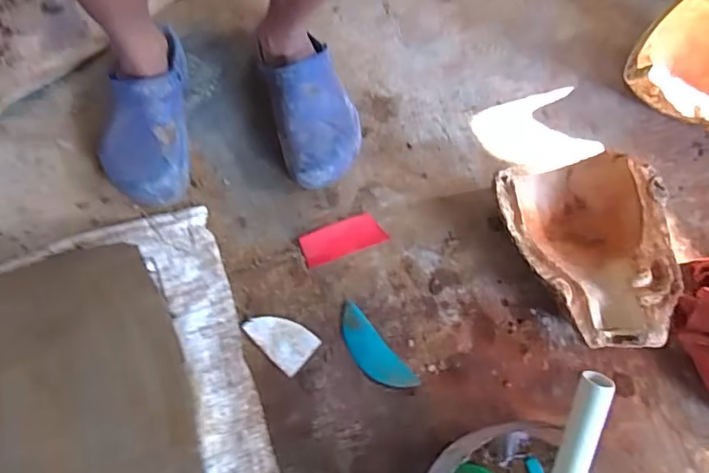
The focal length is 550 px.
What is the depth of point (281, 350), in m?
0.652
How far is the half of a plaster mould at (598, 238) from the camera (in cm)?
65.1
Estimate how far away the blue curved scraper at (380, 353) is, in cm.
64.4
